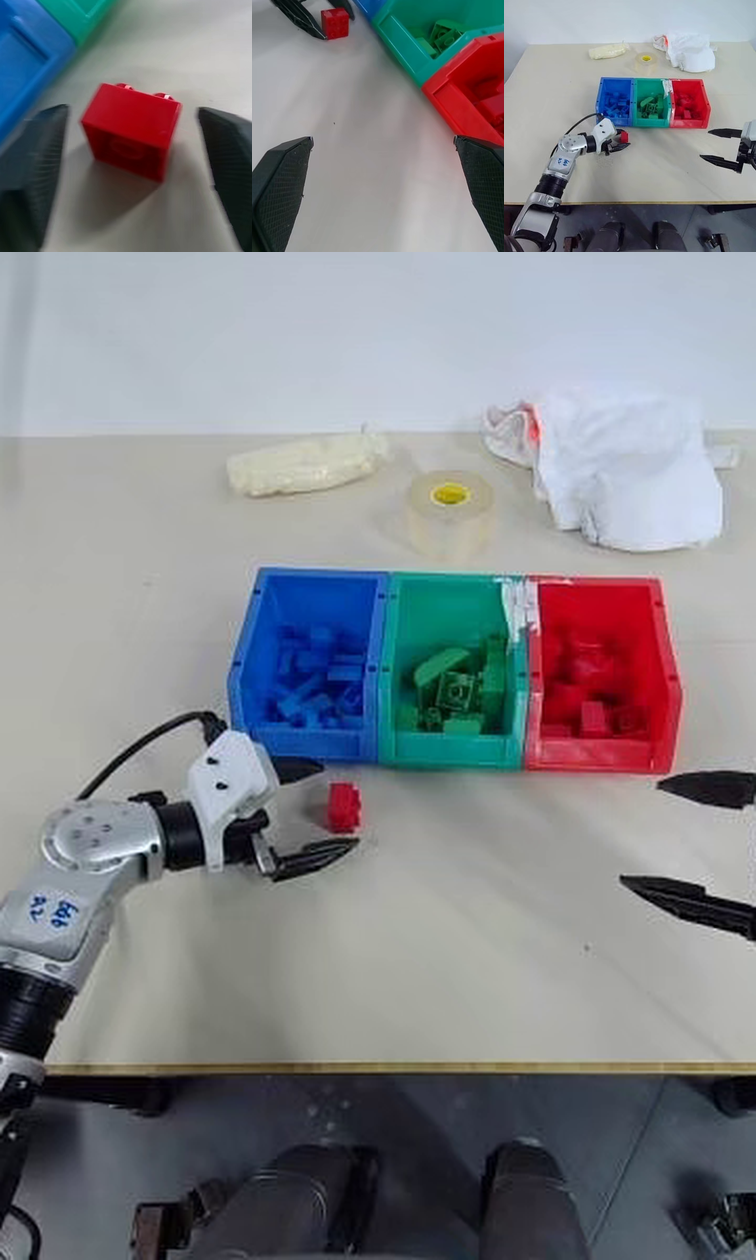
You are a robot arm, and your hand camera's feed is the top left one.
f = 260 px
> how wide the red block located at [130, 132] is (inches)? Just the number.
1.3
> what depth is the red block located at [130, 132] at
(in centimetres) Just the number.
9.2
